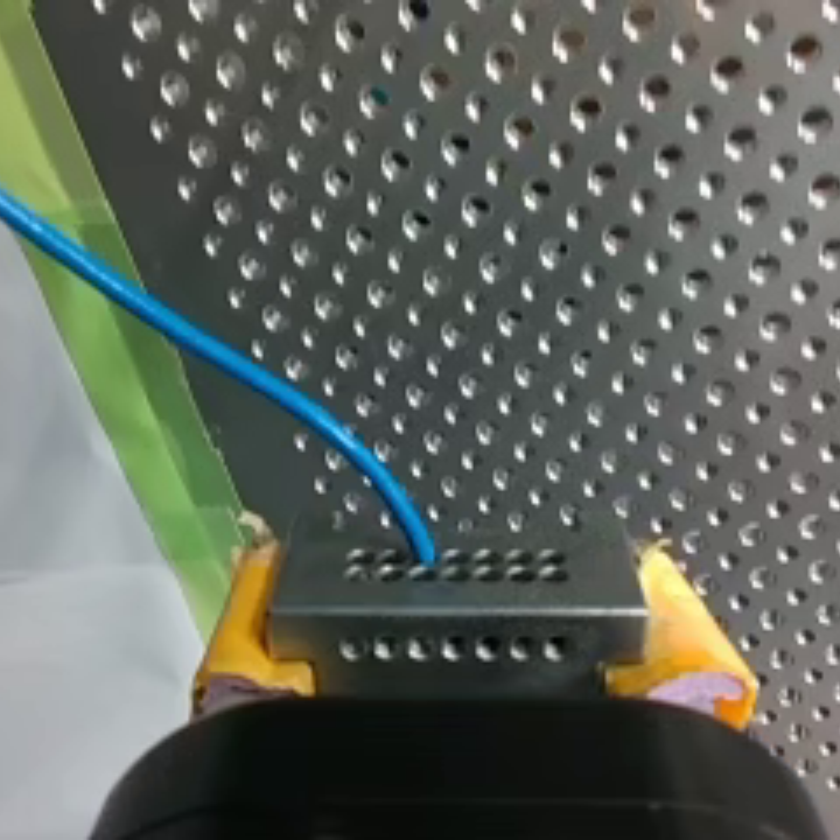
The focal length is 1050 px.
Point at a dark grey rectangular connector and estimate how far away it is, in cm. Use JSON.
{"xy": [502, 621], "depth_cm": 11.1}
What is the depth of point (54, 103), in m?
0.34
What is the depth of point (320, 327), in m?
0.36
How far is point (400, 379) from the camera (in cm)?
36.7
